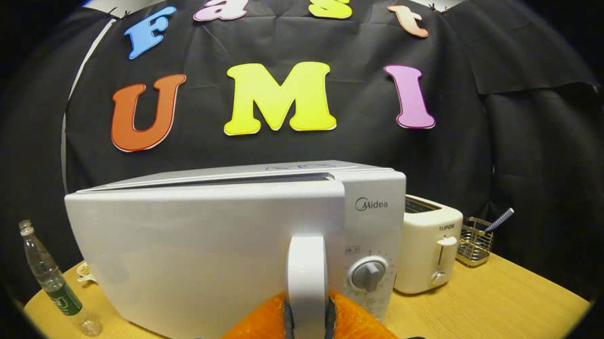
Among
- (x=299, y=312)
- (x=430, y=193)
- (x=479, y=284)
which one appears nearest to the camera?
(x=299, y=312)

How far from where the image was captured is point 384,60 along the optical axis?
2.320 ft

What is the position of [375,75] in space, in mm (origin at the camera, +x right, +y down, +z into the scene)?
(264, -404, 706)

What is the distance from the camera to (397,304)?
0.255m

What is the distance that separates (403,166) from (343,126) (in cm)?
25.6

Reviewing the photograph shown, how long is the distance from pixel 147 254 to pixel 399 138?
75.7 cm

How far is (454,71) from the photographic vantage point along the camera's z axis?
0.656 m

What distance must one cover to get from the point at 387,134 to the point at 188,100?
0.675 metres

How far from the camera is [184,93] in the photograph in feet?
2.000

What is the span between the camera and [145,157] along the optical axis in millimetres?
571

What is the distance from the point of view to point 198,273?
5.56 inches

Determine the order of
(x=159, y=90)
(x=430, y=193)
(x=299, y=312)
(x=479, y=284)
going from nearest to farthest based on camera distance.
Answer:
(x=299, y=312) < (x=479, y=284) < (x=159, y=90) < (x=430, y=193)

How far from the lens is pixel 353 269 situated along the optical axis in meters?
0.188

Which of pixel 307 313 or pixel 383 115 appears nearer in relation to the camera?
pixel 307 313

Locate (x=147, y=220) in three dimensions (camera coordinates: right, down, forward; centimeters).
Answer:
(-12.7, 4.2, 14.0)

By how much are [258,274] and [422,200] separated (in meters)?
0.358

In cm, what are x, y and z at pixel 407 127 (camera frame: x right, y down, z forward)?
(36.9, -18.0, 69.3)

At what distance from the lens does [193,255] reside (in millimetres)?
140

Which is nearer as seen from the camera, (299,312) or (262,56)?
(299,312)

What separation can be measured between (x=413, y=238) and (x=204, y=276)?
27.5cm

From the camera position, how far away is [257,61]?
0.655 meters

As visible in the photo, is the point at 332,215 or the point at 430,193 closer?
the point at 332,215

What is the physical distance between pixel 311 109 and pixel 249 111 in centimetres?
19.6
